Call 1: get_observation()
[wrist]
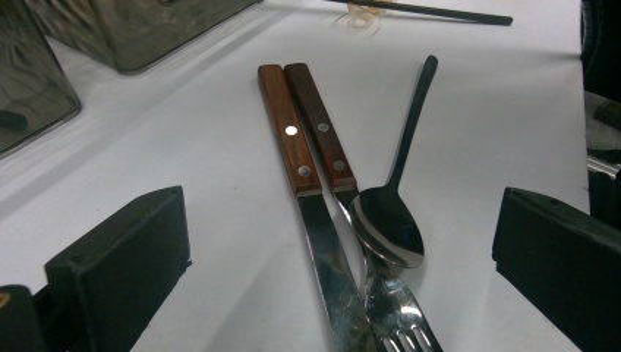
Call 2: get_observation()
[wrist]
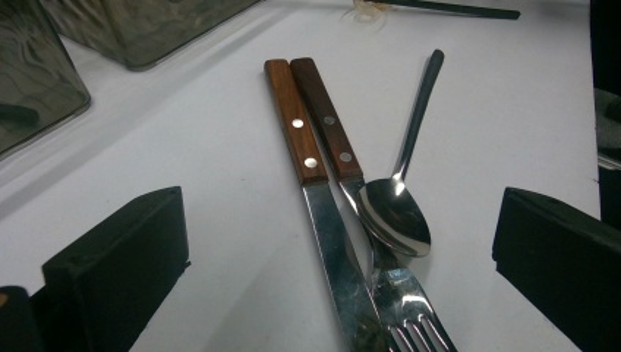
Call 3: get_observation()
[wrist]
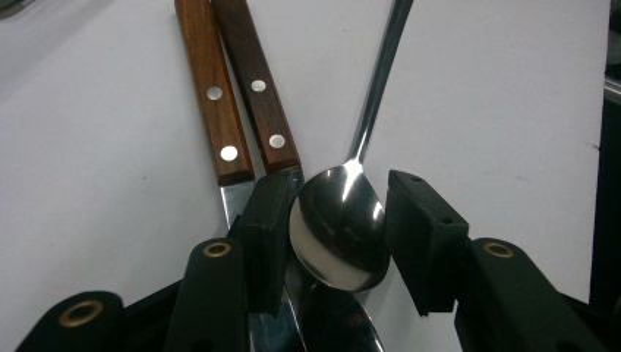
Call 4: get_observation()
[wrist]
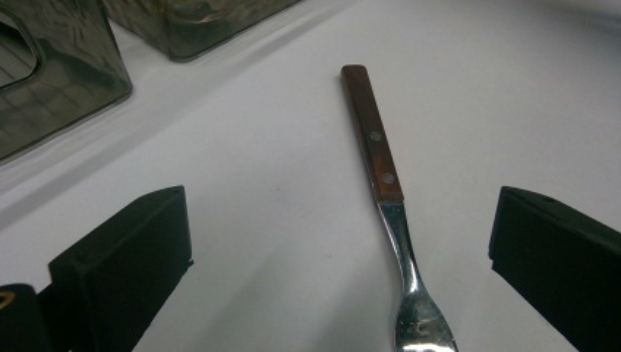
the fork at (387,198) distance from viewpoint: 5.7 in
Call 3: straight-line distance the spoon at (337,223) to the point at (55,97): 5.1 in
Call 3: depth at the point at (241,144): 4.6 in
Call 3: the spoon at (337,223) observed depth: 3.6 in
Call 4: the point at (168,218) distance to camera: 3.0 in
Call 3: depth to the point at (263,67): 5.2 in
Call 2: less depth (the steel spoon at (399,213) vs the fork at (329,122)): the steel spoon
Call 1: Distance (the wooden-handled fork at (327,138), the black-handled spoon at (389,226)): 2.3 in
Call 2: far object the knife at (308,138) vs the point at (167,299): the knife at (308,138)
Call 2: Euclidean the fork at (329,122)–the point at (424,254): 3.3 in
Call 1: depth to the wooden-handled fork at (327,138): 6.5 in
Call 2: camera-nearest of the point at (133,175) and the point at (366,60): the point at (133,175)
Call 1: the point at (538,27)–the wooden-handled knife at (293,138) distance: 11.5 in
